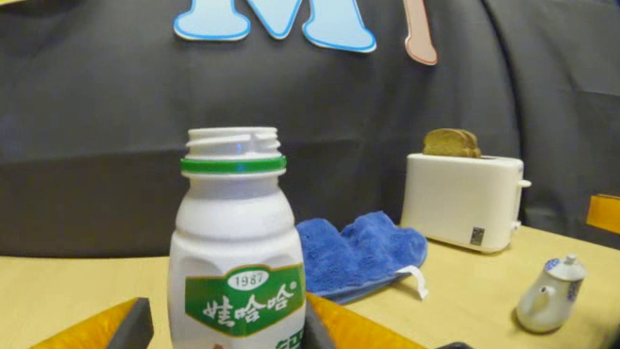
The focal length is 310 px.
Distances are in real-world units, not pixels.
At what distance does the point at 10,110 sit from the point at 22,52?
0.048m

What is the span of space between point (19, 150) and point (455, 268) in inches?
11.42

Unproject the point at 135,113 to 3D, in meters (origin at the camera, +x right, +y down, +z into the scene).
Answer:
(-0.107, -0.044, 0.161)

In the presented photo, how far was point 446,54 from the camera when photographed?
0.319 meters

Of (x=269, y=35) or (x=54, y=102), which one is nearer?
(x=54, y=102)

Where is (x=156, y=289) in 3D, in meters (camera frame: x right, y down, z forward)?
(-0.079, 0.073, 0.138)

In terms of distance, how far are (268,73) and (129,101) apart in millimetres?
99

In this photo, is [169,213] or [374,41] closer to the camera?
[169,213]

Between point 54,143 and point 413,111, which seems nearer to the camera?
point 54,143

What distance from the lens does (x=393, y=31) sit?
265 mm

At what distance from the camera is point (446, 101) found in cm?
31.3

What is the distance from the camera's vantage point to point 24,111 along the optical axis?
12.2 cm

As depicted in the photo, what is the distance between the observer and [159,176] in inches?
6.80

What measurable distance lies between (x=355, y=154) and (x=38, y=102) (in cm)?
23.9

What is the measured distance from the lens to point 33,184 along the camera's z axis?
5.13 inches

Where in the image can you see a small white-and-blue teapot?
(546, 295)

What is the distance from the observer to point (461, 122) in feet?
1.082

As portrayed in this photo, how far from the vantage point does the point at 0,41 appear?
0.335 ft
